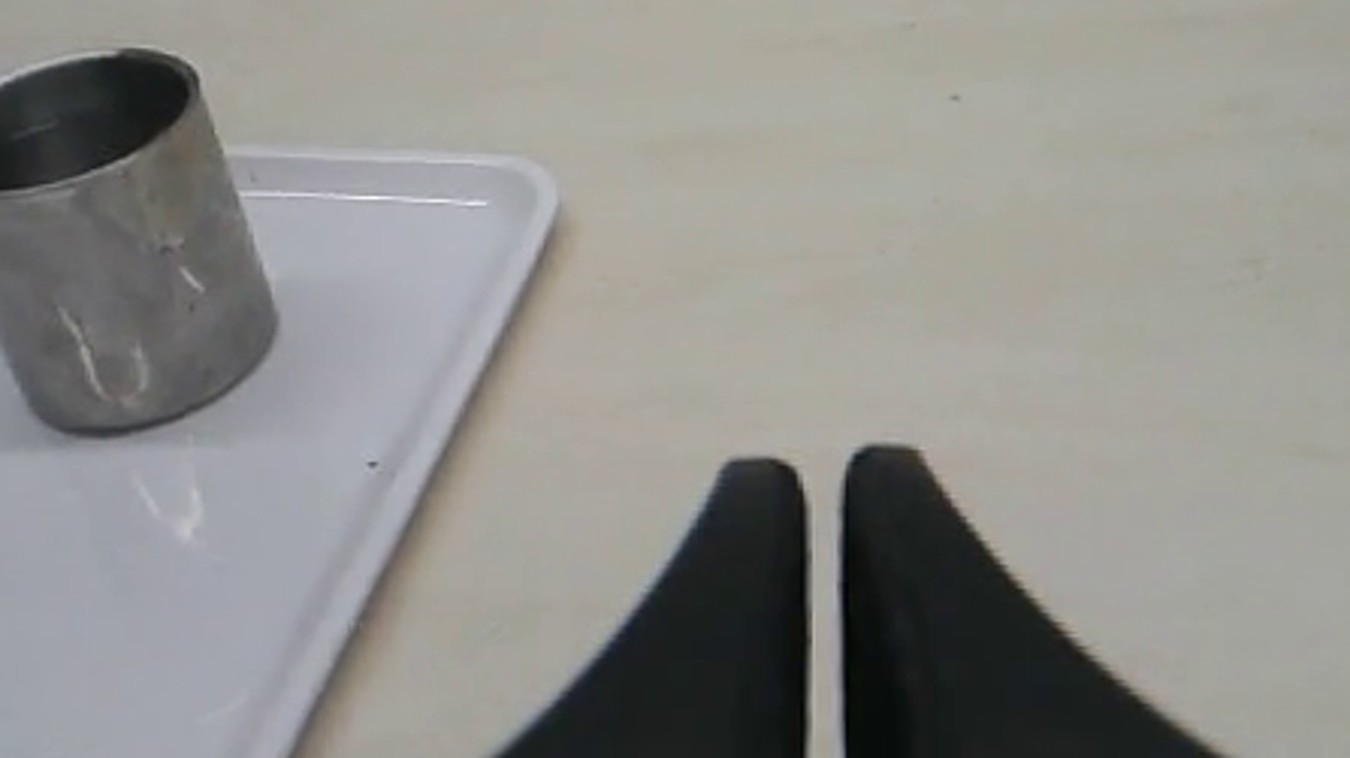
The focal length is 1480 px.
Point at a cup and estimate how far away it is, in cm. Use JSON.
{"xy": [77, 182], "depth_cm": 36.4}
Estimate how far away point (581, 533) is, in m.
0.371
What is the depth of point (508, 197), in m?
0.485
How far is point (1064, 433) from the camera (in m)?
0.388
